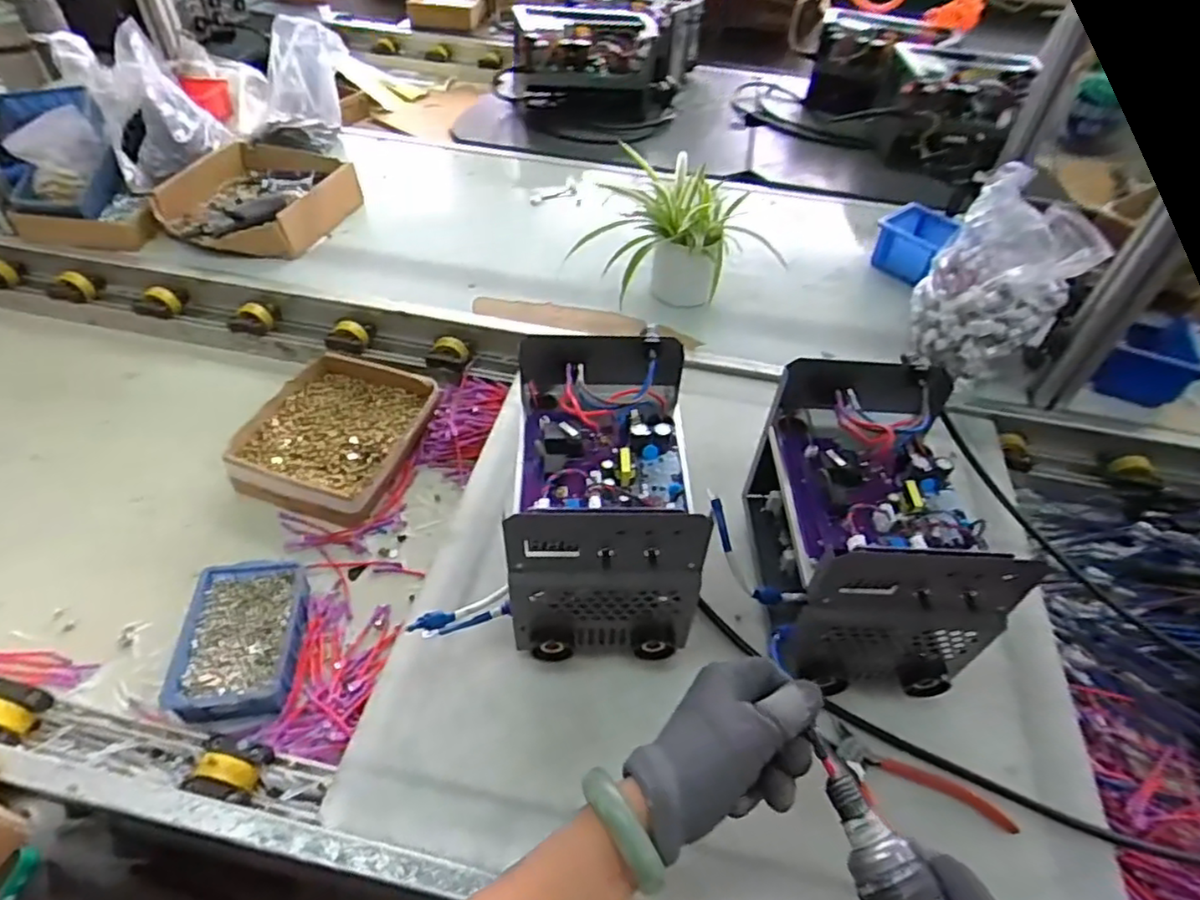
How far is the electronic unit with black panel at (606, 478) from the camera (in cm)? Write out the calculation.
Opposite edges: (606, 337), (606, 653)
Physical span ≈ 28.3 cm
Span in pixels = 653 − 337 = 316 px
Focal length ≈ 660 px
Depth = focal length × physical span ÷ span in pixels = 660 × 28.3 ÷ 316 = 59.1 cm
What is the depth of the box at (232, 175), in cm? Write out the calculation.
Opposite edges: (157, 186), (354, 212)
Physical span ≈ 32.0 cm
Span in pixels = √((354 − 157)² + (212 − 186)²) = 199 px
Depth = focal length × physical span ÷ span in pixels = 660 × 32.0 ÷ 199 = 106.1 cm
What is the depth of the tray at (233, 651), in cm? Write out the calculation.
Opposite edges: (233, 564), (233, 720)
Physical span ≈ 15.2 cm
Span in pixels = 720 − 564 = 156 px
Depth = focal length × physical span ÷ span in pixels = 660 × 15.2 ÷ 156 = 64.3 cm
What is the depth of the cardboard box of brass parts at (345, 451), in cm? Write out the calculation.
Opposite edges: (370, 361), (292, 512)
Physical span ≈ 21.5 cm
Span in pixels = √((370 − 292)² + (512 − 361)²) = 170 px
Depth = focal length × physical span ÷ span in pixels = 660 × 21.5 ÷ 170 = 83.5 cm
